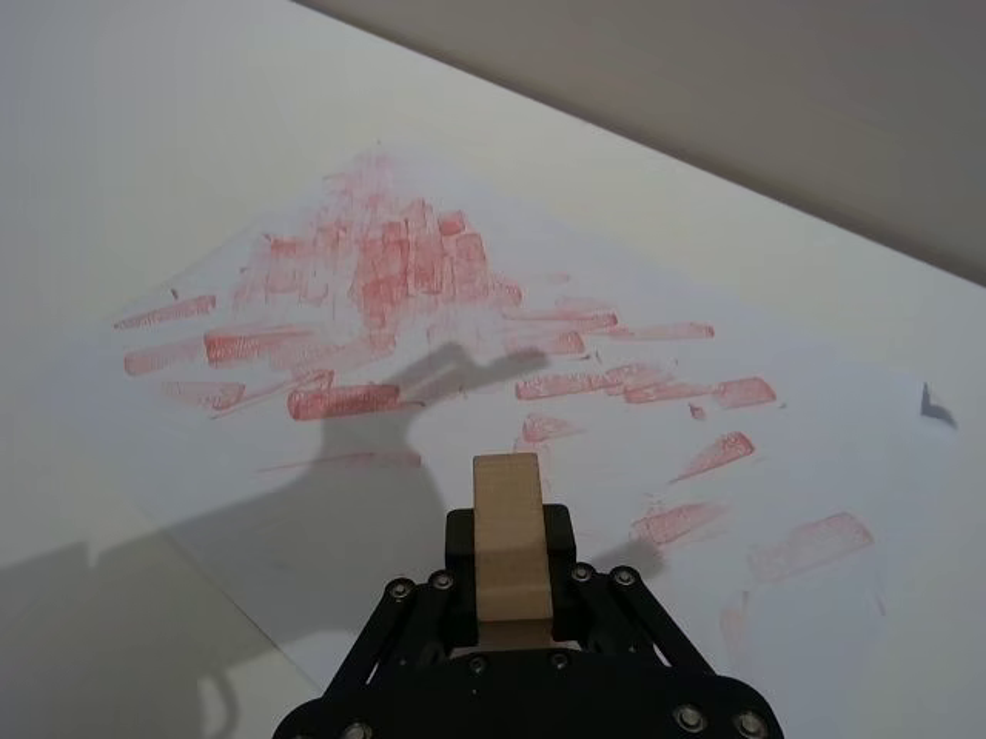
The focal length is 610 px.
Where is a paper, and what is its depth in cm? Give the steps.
Position in the image: (299, 401)
Edges: (128, 306), (867, 647)
Span in pixels = √((867 - 128)² + (647 - 306)²) = 814 px
Actual span ≈ 30.1 cm
Depth = focal length × actual span / span in pixels = 610 × 30.1 / 814 = 22.6 cm
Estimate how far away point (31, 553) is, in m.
0.197
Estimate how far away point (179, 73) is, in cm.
38.5
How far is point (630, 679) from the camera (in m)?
0.104
